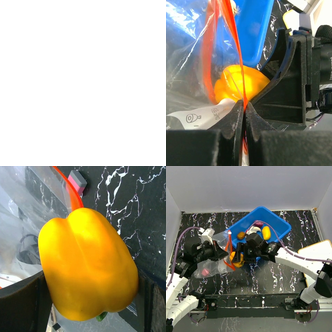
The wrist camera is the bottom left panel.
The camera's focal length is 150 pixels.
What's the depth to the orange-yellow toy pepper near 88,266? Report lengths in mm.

approximately 99 millimetres

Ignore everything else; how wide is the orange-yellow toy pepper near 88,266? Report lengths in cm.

approximately 6.3 centimetres

